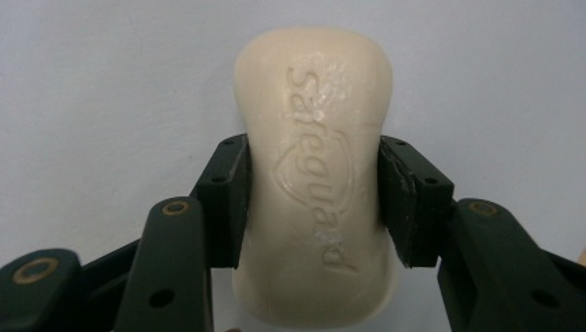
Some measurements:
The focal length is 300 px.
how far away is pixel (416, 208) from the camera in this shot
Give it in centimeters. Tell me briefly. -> The estimated depth of pixel (416, 208) from the camera is 7.4 cm.
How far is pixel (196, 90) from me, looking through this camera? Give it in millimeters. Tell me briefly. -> The range from the camera to pixel (196, 90) is 116 mm.
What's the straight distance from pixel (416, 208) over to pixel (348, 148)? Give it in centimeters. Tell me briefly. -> A string stretched from pixel (416, 208) to pixel (348, 148) would measure 2.4 cm.
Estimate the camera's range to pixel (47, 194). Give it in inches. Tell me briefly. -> The depth of pixel (47, 194) is 4.3 in.
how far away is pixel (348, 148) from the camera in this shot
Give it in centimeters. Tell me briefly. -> The distance between the lens and pixel (348, 148) is 8.4 cm.
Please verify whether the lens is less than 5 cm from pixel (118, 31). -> No
